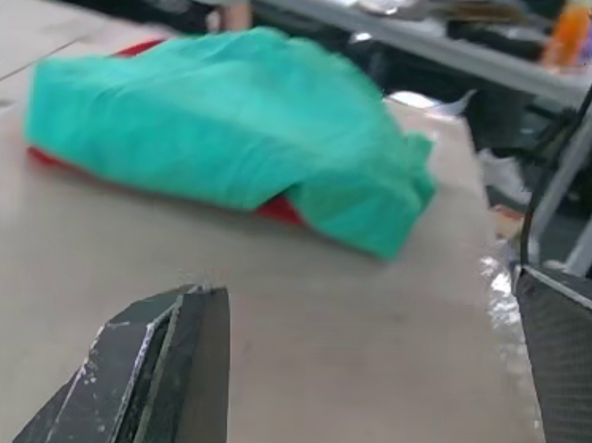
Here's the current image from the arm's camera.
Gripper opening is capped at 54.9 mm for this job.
1. The spot @ (229, 127) is how far from the camera? [metres]
roughly 0.362m
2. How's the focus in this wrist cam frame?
It's soft and blurry, especially in the background.
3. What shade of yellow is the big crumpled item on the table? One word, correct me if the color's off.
Teal
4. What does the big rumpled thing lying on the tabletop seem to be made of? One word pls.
Fabric
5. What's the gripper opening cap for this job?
The gripper opening is capped at 54.9 mm.
